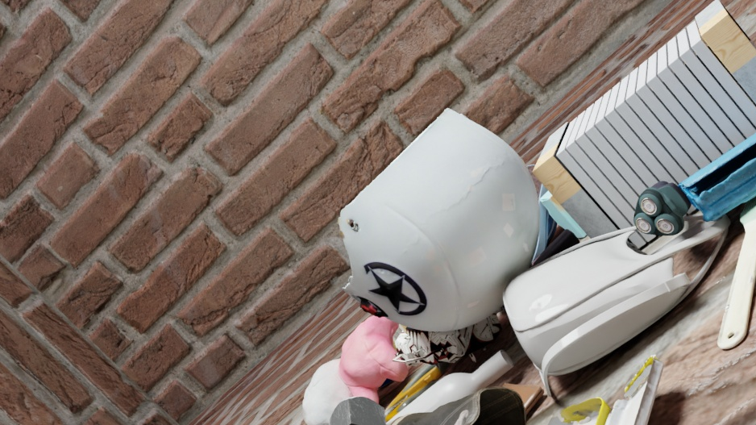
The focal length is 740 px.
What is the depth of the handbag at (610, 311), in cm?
68.1
